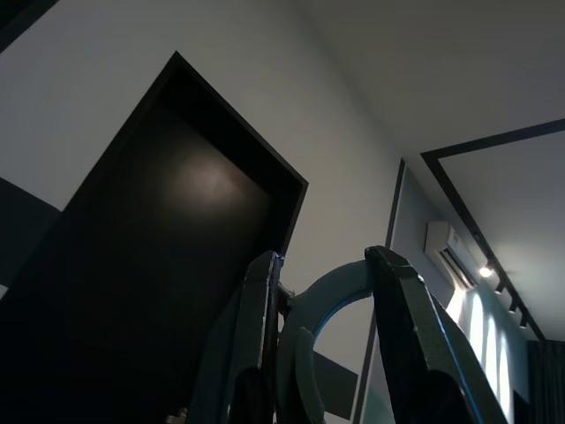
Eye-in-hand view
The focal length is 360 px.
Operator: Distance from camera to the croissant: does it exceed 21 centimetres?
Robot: I don't see a croissant.
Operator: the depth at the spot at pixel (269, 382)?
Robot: 6.6 centimetres.
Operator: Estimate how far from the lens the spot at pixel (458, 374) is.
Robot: 6.3 centimetres.
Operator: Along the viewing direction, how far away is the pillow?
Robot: This image doesn't seem to have a pillow in it.
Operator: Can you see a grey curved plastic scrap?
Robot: Yes.
